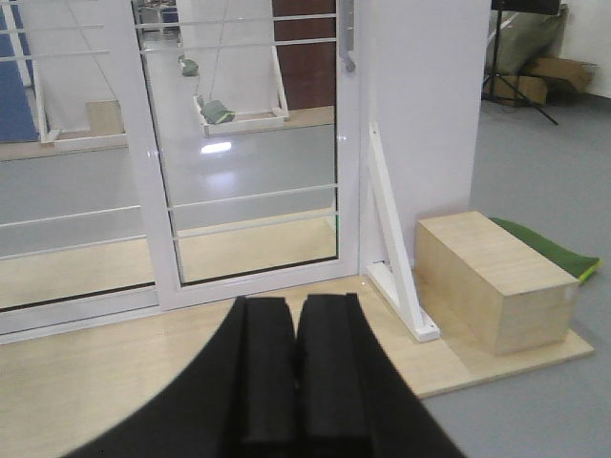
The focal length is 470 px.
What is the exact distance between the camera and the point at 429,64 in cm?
153.2

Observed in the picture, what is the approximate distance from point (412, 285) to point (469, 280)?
16.4 cm

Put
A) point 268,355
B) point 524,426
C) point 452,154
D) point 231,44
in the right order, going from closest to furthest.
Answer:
point 268,355
point 524,426
point 231,44
point 452,154

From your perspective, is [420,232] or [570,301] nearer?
[570,301]

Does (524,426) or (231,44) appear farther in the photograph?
(231,44)

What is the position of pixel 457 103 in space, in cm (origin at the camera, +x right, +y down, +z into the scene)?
(55.4, -35.2, 160.7)

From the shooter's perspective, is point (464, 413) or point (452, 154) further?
point (452, 154)

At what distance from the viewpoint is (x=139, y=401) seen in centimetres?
124.4

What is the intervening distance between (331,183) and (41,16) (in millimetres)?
961

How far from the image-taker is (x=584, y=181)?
2.495 m

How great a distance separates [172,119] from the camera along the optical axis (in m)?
1.414

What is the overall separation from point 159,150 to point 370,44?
0.720 m

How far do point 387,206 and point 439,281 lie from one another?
1.106 feet

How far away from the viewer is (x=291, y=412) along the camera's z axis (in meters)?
0.086

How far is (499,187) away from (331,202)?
128.5 cm

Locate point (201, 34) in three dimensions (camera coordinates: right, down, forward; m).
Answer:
(-0.260, -0.492, 1.352)

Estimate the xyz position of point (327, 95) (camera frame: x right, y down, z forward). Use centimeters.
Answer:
(10.8, -35.5, 150.1)

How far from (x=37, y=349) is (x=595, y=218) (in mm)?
2261

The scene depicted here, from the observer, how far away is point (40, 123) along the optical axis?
134.2cm

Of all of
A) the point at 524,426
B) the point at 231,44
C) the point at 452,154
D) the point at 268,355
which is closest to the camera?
the point at 268,355

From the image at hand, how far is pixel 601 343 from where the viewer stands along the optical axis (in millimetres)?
1399

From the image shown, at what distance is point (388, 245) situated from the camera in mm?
1505

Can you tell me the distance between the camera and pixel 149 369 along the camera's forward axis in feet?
4.462
